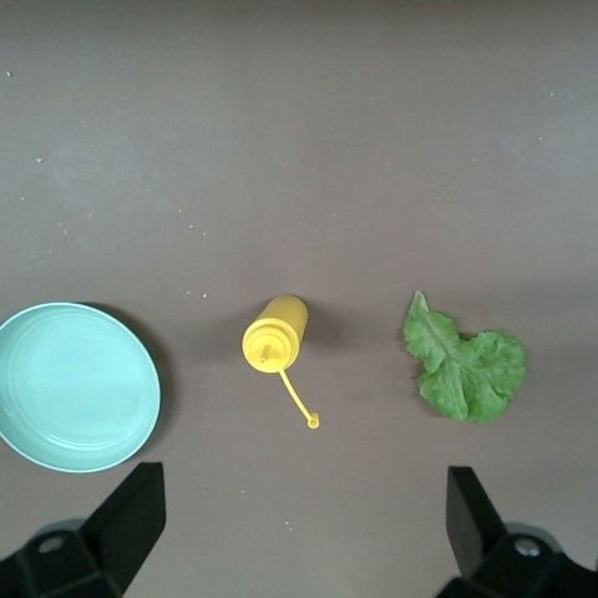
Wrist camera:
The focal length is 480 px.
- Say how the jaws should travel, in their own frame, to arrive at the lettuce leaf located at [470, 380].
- Go 16.0 centimetres right, 7.5 centimetres down and 37.7 centimetres forward.
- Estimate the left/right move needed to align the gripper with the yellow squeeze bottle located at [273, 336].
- Looks like 4.3 centimetres left.
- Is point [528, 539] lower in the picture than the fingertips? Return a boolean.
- True.
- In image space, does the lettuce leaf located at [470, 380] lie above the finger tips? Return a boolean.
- True.
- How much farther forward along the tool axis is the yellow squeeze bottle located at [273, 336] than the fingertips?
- Close to 23.2 centimetres.
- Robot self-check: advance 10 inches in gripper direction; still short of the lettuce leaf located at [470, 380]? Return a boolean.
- true
